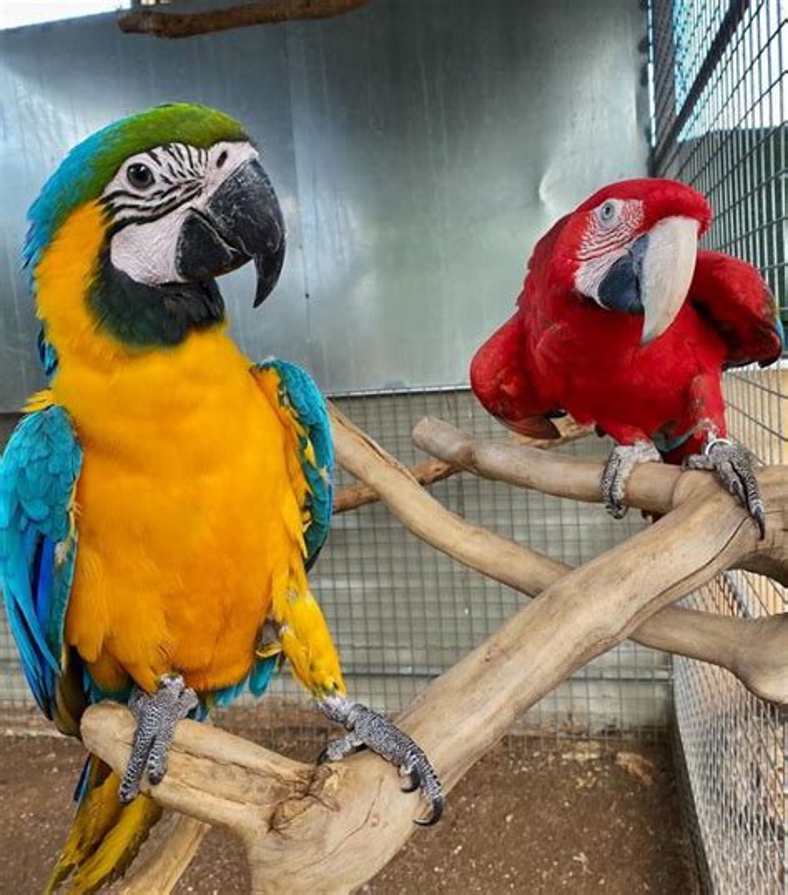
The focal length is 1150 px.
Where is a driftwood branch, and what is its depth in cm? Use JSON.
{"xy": [444, 468], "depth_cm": 116.0}
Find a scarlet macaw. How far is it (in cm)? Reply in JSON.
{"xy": [634, 335], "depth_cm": 78.5}
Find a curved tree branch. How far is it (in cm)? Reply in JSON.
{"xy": [471, 691], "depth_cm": 58.3}
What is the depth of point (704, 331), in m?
0.83
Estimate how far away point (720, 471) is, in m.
0.69
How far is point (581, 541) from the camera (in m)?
1.31
